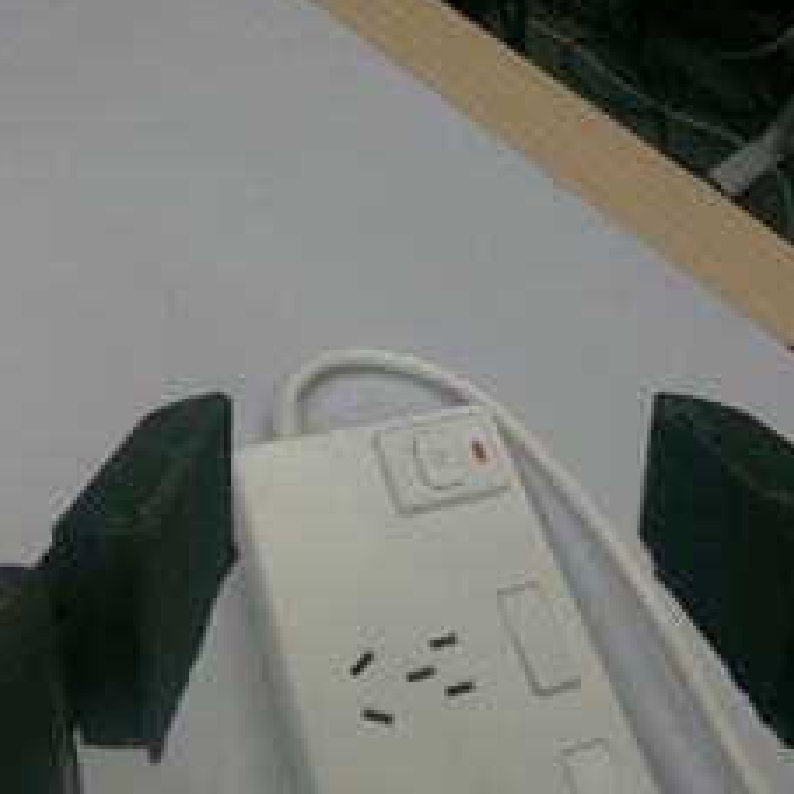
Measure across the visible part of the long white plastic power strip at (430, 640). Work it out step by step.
Physical size ≈ 8.3 cm
Edge pixels: (288, 676), (573, 605)
Apparent size = √((573 − 288)² + (676 − 605)²) = 294 px
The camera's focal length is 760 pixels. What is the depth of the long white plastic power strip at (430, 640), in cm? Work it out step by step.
Distance = focal length × physical size ÷ apparent size = 760 × 8.3 ÷ 294 = 21.5 cm
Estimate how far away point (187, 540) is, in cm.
8.0
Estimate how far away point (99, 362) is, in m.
0.26
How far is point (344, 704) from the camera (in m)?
0.19
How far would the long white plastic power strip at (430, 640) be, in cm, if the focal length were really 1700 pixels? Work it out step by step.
Distance = focal length × physical size ÷ apparent size = 1700 × 8.3 ÷ 294 = 48.0 cm
